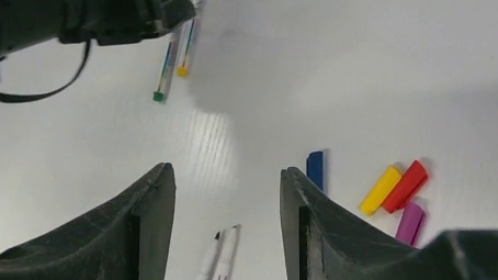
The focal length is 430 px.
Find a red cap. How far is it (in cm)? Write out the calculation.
Position in the image: (415, 177)
Endpoints: (387, 211), (423, 167)
Span in the image = sqrt((423 - 387)^2 + (211 - 167)^2) = 57 px
True span: about 4.0 cm
Depth = focal length * true span / span in the image = 430 * 4.0 / 57 = 30.2 cm
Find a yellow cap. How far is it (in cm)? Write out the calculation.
Position in the image: (391, 177)
Endpoints: (364, 212), (397, 169)
Span in the image = sqrt((397 - 364)^2 + (212 - 169)^2) = 54 px
True span: about 3.9 cm
Depth = focal length * true span / span in the image = 430 * 3.9 / 54 = 31.1 cm
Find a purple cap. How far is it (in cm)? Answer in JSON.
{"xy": [412, 219], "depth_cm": 29.6}
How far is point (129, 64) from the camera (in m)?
0.478
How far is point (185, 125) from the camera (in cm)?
41.6
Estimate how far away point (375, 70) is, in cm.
35.1
